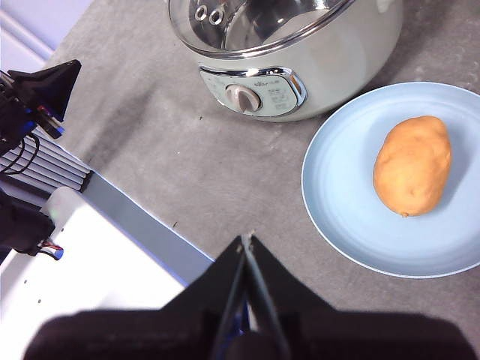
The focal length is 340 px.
Input: If the camera moved only as far as the steamer is away, would it still fall short of the lid?
Output: yes
Input: If a line-scan sensor read this frame column by column starting from the left edge, which would it capture first, the potato or the lid?
Output: the lid
Input: Going by the picture, should the plate at x=337, y=203 be shifted right or left to make it more off-centre?
Output: right
Input: If the arm was aimed at the potato but stopped at the steamer, on which side of its target did it miss, left or right?
Output: left
